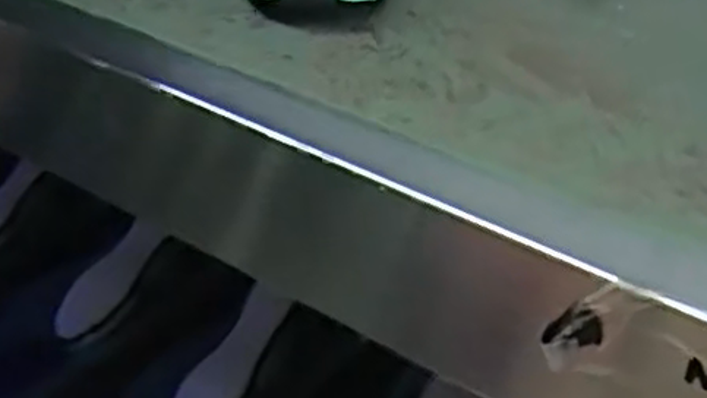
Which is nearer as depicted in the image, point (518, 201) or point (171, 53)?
point (518, 201)

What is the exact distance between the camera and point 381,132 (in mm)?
472

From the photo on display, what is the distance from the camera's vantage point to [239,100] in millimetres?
485

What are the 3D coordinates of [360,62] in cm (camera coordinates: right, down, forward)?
(0.4, -7.5, 53.6)

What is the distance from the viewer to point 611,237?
413mm

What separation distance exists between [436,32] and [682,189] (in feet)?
0.588

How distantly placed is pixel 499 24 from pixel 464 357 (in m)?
0.388

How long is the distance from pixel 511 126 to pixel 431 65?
68 millimetres

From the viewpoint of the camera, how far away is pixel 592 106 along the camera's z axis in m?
0.507

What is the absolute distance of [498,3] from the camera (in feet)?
1.965

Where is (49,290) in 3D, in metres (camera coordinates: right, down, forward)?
(-0.317, 0.095, 1.023)

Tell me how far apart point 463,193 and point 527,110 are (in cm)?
9.9

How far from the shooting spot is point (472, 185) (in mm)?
436

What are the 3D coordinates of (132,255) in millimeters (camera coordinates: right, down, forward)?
(-232, 59, 1032)

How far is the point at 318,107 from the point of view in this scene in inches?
19.17

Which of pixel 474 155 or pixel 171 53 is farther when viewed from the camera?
pixel 171 53

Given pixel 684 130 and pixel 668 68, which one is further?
pixel 668 68

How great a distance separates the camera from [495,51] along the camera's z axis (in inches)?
21.52

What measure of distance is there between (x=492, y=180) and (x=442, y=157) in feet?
0.085

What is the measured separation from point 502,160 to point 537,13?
15.3 centimetres

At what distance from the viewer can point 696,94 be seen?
1.688 ft

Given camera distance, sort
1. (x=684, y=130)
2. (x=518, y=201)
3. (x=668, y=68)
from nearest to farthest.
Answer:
(x=518, y=201)
(x=684, y=130)
(x=668, y=68)

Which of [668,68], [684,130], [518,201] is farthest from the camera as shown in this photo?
[668,68]
